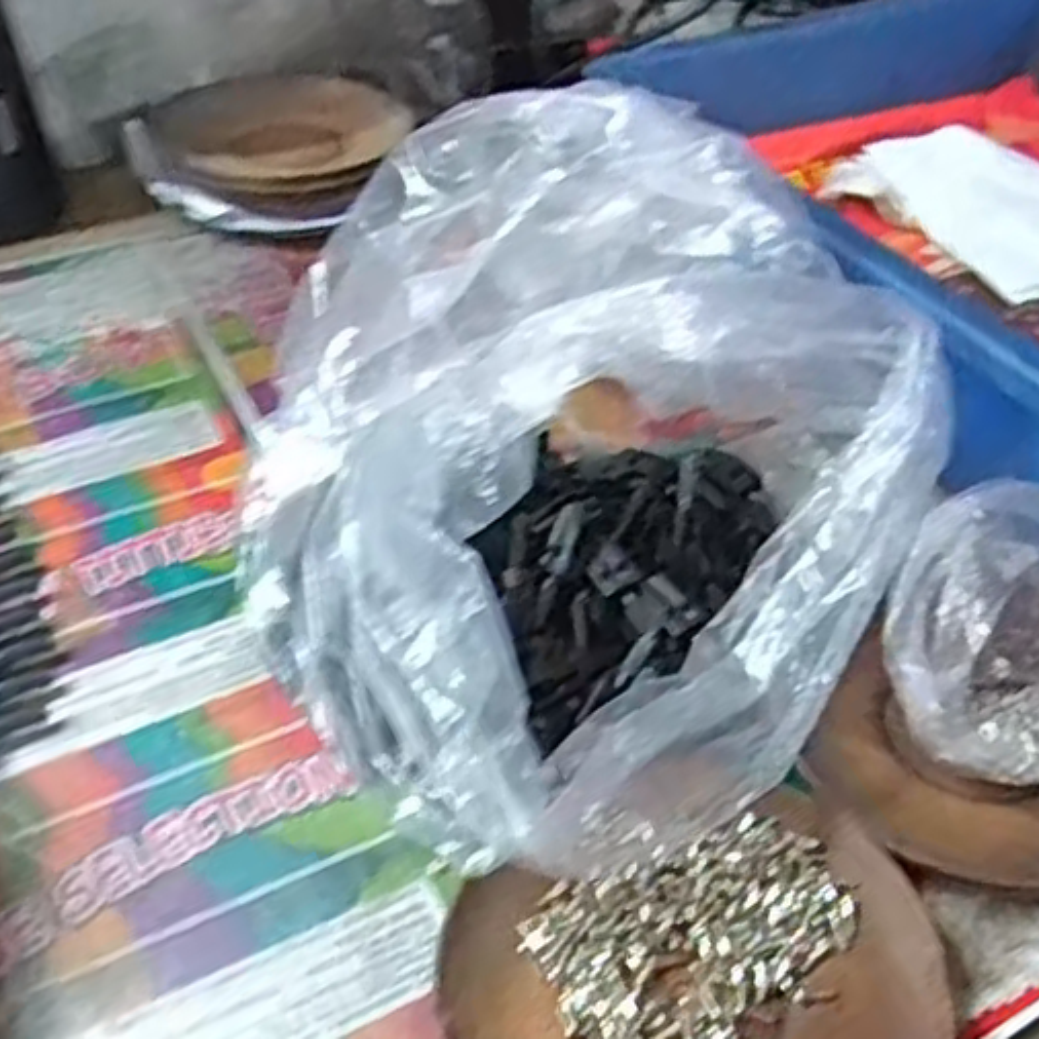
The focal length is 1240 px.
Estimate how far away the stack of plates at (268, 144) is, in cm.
58.9
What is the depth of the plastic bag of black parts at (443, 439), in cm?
36.3
